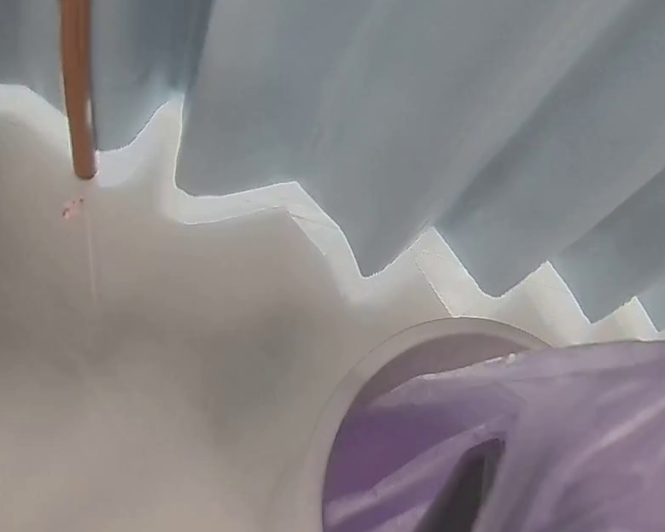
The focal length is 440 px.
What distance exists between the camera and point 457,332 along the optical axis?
0.27 metres

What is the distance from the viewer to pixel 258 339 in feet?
1.58

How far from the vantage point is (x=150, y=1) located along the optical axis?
366 millimetres

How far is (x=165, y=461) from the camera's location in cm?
39.3

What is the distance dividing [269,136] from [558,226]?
332 millimetres

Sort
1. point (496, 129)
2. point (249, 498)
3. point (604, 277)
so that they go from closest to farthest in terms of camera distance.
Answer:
point (496, 129) → point (249, 498) → point (604, 277)

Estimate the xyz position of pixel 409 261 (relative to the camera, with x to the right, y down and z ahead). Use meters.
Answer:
(0.103, -0.005, 0.602)

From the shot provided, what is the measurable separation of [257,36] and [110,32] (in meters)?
0.14

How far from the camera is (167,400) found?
1.385 ft

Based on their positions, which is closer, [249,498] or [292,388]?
[249,498]

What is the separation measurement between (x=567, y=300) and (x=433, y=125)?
44.5 cm

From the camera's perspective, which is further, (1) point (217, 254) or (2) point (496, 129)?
(1) point (217, 254)

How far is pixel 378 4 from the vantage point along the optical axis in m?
0.36

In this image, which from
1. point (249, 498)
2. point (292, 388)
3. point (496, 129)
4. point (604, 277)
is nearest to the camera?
point (496, 129)

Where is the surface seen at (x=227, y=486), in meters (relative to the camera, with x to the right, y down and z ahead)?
(-0.103, 0.196, 0.398)

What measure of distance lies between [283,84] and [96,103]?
0.20 meters

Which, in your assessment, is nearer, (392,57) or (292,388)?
(392,57)

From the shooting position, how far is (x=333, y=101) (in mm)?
460

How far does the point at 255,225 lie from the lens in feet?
1.81

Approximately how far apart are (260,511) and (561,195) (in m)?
0.44

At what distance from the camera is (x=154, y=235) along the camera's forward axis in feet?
1.64

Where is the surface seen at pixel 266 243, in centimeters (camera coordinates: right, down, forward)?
(-7.8, -2.6, 54.6)

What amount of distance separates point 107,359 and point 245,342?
0.444 feet
